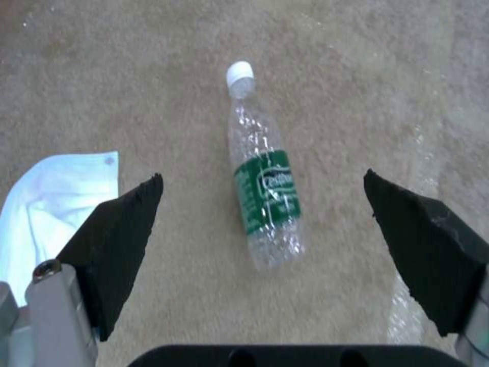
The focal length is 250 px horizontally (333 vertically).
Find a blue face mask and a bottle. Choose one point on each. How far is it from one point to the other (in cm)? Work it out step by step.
Blue face mask: at (48, 204), depth: about 23.0 cm
Bottle: at (265, 187), depth: about 24.5 cm
Gap in the image plane: about 20.4 cm
Depth gap = 24.5 - 23.0 = 1.5 cm
Straight-line distance = sqrt(gap in the image plane^2 + depth gap^2) = sqrt(20.4^2 + 1.5^2) = 20.5 cm
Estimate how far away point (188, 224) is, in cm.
27.3
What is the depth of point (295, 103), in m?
0.33
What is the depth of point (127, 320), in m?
0.24
